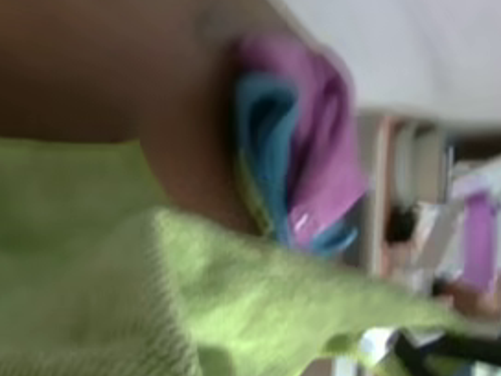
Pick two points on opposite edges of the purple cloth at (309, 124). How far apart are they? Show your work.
Physical size ≈ 21.8 cm
Endpoints: (281, 35), (340, 219)
Size in the image = √((340 - 281)² + (219 - 35)²) = 193 px
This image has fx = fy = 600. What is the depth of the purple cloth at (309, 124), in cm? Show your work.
Distance from the camera = focal length × physical size / size in the image = 600 × 21.8 / 193 = 67.8 cm
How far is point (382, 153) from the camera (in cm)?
128.3
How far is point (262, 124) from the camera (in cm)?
56.0
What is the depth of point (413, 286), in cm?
140.4
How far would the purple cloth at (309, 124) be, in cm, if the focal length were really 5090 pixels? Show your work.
Distance from the camera = focal length × physical size / size in the image = 5090 × 21.8 / 193 = 574.9 cm
